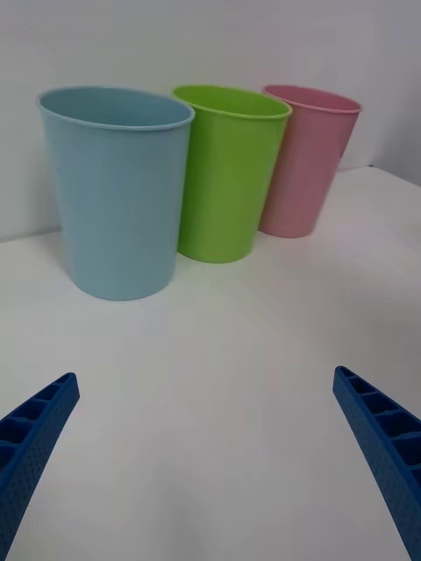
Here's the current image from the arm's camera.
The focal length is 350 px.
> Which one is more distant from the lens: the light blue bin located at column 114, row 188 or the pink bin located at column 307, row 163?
The pink bin.
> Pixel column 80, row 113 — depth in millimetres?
386 millimetres.
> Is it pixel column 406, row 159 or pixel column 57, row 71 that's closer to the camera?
Pixel column 57, row 71.
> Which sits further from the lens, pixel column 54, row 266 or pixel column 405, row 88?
Pixel column 405, row 88.
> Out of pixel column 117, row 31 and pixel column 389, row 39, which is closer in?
Pixel column 117, row 31.
